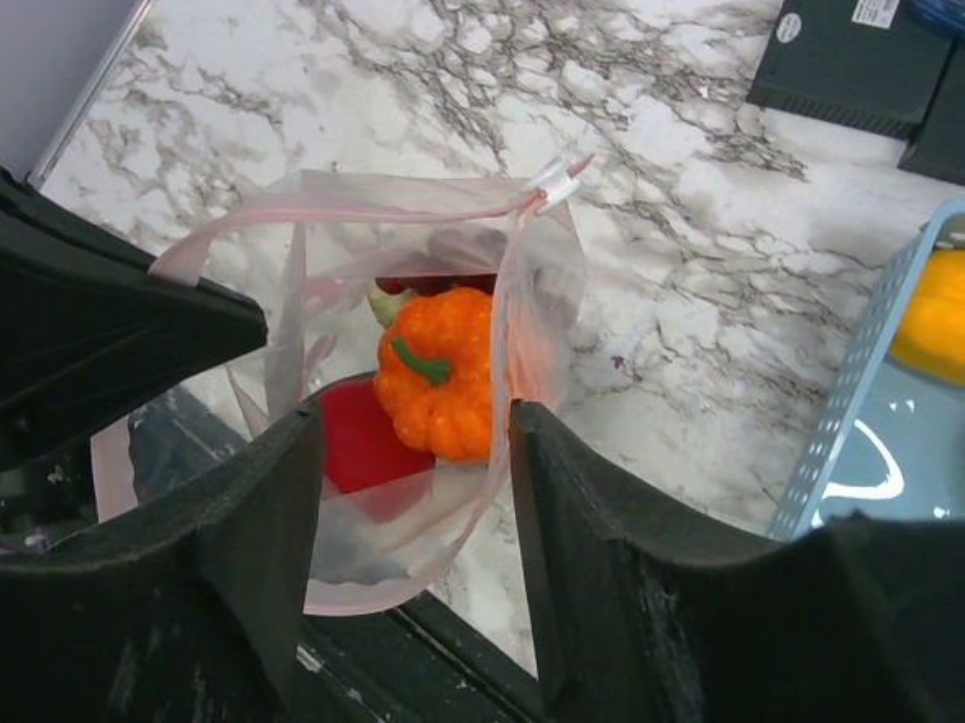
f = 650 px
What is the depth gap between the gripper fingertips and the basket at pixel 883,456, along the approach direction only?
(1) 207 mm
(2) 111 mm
2
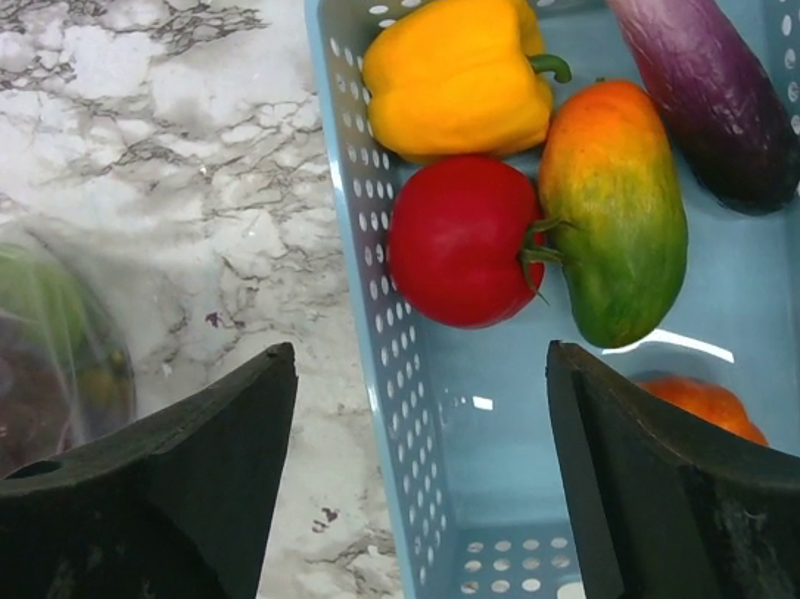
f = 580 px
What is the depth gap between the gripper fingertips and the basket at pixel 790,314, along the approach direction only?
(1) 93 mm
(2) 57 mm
1
